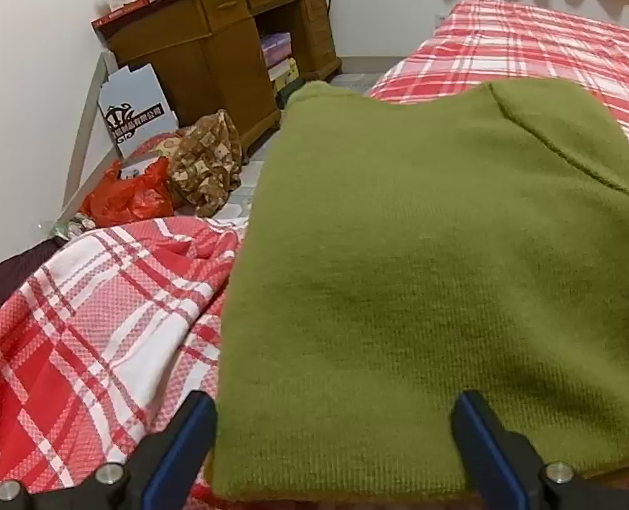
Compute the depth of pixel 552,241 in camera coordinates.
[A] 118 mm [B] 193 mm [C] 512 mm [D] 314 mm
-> A
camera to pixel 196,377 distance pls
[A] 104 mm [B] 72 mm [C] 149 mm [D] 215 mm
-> C
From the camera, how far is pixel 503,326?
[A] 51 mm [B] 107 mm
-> B
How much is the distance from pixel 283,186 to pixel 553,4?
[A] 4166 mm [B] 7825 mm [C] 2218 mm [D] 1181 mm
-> C
